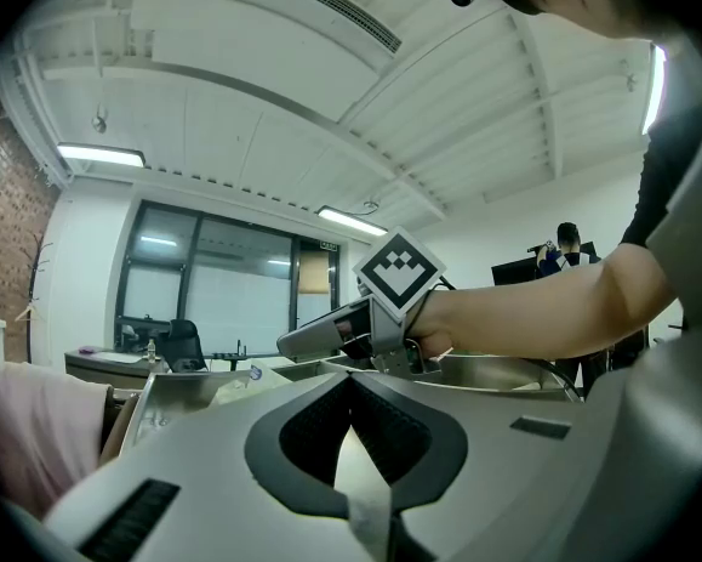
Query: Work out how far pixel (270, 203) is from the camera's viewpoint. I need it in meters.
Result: 2.75
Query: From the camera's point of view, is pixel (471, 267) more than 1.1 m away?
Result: Yep.
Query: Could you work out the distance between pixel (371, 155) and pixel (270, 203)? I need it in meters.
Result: 1.79
